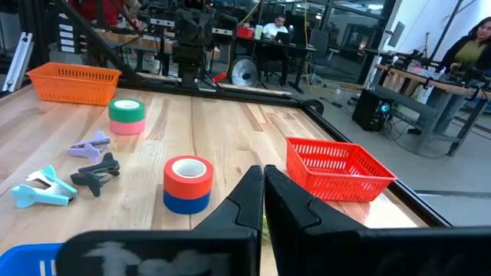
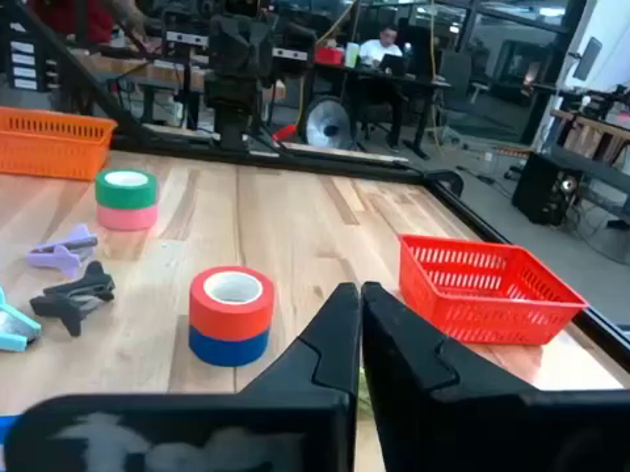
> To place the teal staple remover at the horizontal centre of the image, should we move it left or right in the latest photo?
right
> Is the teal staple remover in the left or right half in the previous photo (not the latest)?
left
